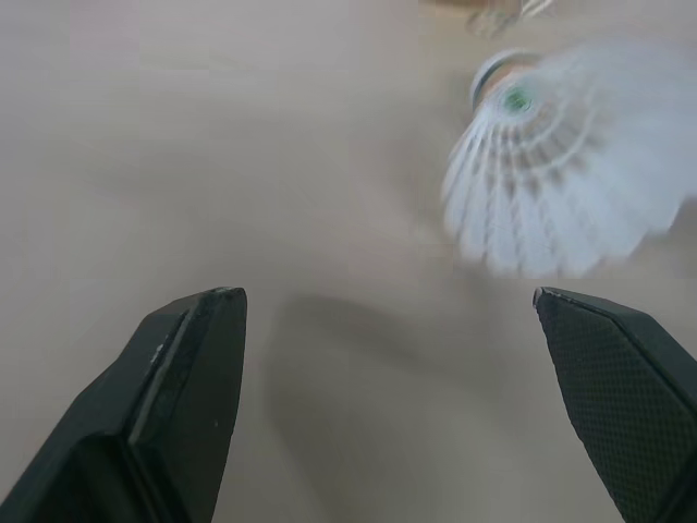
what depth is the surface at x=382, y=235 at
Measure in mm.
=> ~119 mm.
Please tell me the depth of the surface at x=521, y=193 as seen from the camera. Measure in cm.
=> ~13 cm.
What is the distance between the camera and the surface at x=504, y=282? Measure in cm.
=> ~11 cm.
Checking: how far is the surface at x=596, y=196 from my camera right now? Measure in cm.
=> ~13 cm.
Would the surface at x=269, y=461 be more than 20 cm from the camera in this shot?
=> No.
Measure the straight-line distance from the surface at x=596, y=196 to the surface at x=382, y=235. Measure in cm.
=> ~7 cm.
